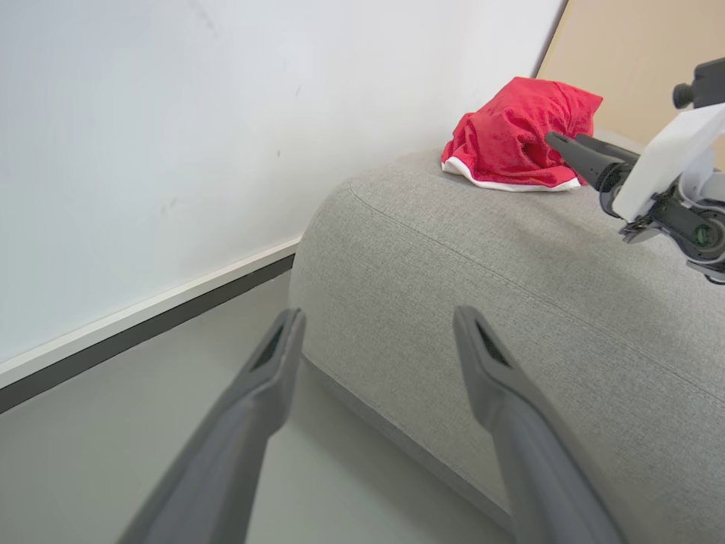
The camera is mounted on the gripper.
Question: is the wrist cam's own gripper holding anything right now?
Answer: No, there's nothing between its two fingers.

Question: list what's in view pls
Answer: A red cloth with a white edge, a grey upholstered piece of furniture, a white wall with a dark strip along its base, a tan panel, a grey floor, the gripper's two fingers and another robot arm.

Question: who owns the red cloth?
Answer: Can't tell who owns it from the photo.

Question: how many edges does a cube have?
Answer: 12 edges

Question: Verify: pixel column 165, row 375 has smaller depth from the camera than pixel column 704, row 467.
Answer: No.

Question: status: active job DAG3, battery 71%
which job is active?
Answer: The active job is DAG3.

